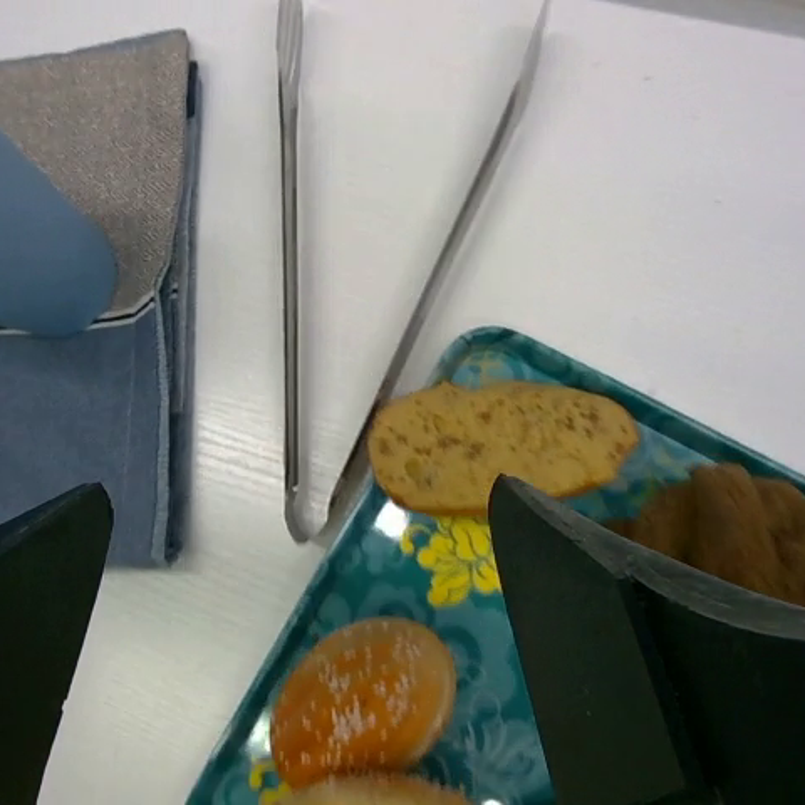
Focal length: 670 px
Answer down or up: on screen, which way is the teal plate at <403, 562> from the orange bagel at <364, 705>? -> Up
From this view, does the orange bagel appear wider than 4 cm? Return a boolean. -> True
